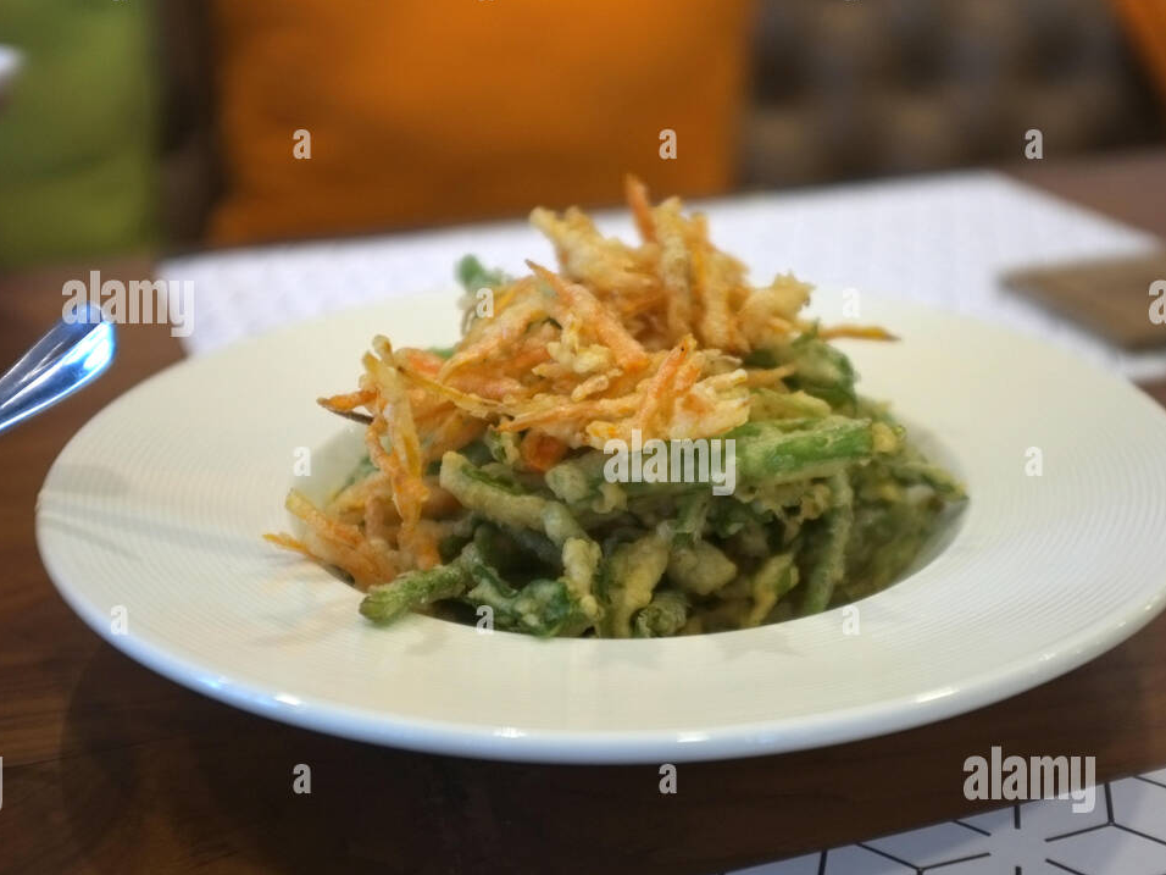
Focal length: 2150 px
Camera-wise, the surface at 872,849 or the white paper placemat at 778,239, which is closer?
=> The surface at 872,849
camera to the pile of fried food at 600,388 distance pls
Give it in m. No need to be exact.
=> Roughly 0.48 m
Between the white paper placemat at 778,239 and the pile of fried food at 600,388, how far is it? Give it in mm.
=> Roughly 361 mm
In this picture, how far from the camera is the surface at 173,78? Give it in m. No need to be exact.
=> Roughly 1.10 m
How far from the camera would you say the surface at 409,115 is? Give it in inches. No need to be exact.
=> Roughly 42 in
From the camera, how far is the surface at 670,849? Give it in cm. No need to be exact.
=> Roughly 44 cm
